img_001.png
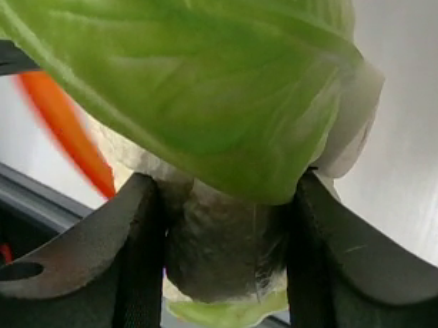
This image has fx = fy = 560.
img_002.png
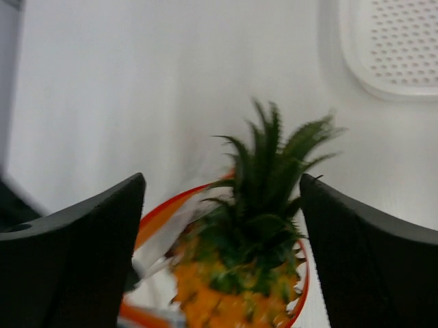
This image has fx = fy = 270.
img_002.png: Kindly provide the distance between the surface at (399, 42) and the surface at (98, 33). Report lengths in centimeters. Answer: around 59.4 cm
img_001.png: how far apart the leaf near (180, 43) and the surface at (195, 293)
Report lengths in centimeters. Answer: around 6.0 cm
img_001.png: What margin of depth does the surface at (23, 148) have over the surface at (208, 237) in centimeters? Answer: around 43.6 cm
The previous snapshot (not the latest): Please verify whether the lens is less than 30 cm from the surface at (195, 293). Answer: yes
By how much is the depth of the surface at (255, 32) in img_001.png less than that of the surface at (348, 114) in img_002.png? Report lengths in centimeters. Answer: 28.6 cm
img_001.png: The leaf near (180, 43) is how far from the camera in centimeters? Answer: around 9.8 cm
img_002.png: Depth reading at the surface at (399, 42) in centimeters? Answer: around 36.4 cm
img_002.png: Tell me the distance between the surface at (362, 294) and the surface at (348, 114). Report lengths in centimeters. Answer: around 35.2 cm
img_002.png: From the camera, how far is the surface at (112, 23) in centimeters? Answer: around 60.2 cm
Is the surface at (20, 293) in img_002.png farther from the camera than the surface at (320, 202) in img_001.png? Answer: no
